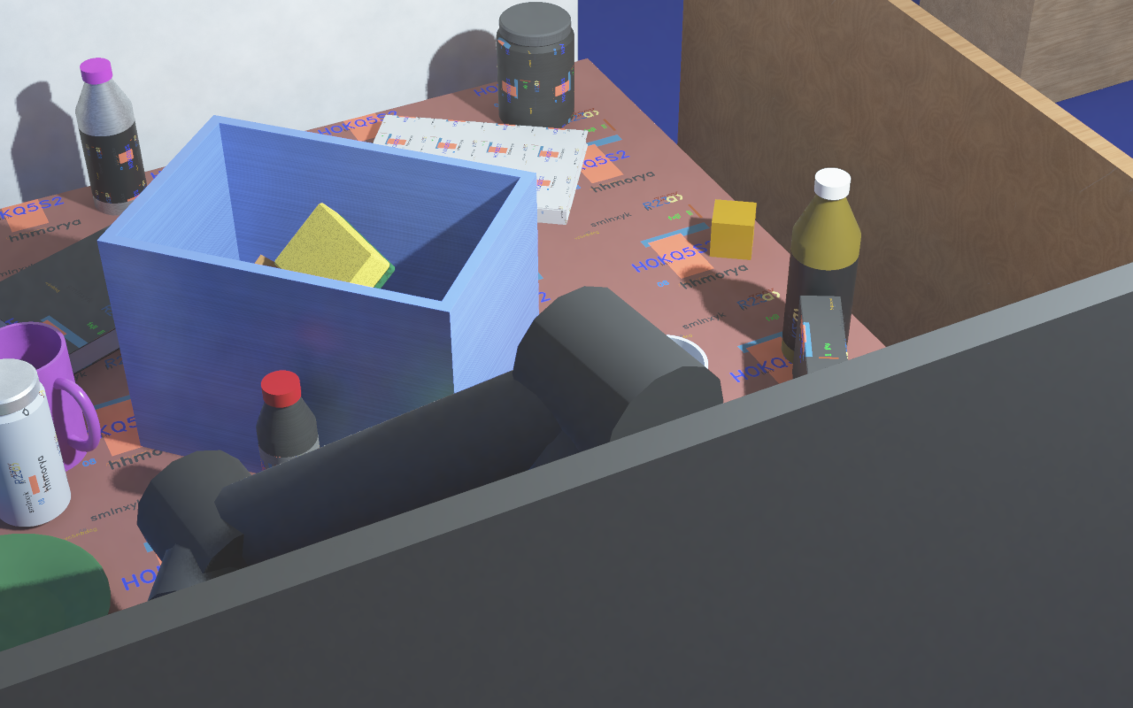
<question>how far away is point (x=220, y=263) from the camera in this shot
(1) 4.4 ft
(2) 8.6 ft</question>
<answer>1</answer>
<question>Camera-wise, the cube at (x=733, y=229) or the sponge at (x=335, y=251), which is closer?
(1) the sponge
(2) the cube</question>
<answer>1</answer>
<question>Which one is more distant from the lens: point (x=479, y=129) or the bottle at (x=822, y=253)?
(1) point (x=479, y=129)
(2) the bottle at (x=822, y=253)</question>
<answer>1</answer>
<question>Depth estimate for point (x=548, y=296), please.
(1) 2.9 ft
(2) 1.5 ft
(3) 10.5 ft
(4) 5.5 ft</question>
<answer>4</answer>
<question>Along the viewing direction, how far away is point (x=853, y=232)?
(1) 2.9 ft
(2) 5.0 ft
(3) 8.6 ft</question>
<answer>2</answer>
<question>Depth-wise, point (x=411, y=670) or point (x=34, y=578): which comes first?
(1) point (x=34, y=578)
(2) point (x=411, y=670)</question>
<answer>2</answer>
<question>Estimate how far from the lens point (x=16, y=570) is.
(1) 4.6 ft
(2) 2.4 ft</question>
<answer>1</answer>
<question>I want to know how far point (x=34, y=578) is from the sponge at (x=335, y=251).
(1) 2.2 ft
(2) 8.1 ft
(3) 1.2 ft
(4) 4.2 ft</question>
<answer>3</answer>
